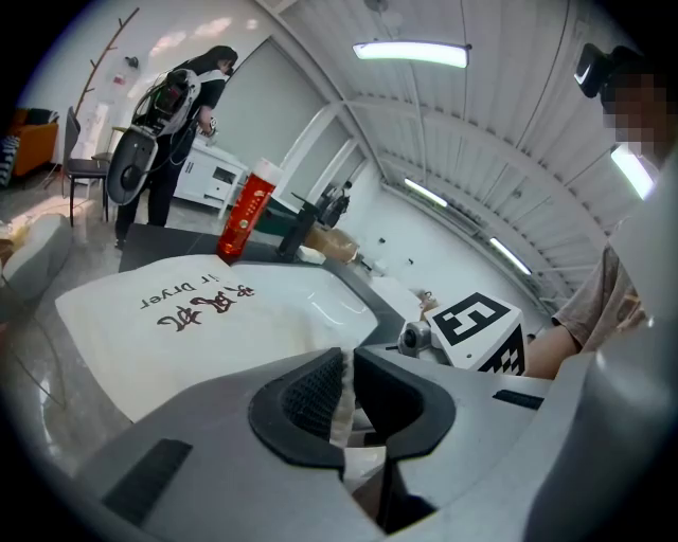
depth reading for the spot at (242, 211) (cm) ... 27.7
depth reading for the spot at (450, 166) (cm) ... 239.7
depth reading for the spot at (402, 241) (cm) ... 476.2
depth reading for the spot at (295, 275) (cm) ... 45.0
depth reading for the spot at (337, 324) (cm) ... 40.4
